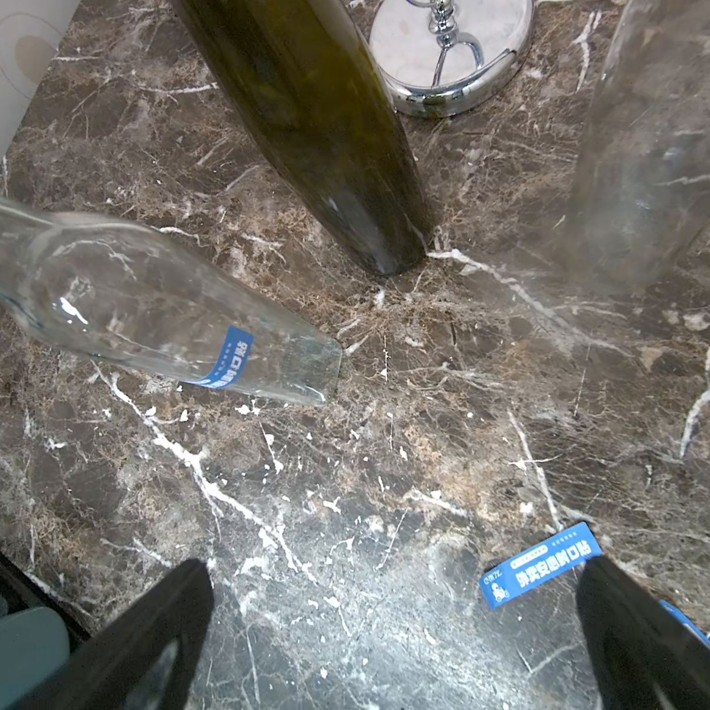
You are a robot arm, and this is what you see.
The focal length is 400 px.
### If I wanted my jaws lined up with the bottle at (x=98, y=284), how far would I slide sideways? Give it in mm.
Left by 117 millimetres.

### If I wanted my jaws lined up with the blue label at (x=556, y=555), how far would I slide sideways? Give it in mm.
Right by 103 millimetres.

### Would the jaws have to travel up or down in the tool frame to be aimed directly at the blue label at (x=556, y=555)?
Down.

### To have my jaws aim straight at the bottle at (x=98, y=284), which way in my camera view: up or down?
Up.

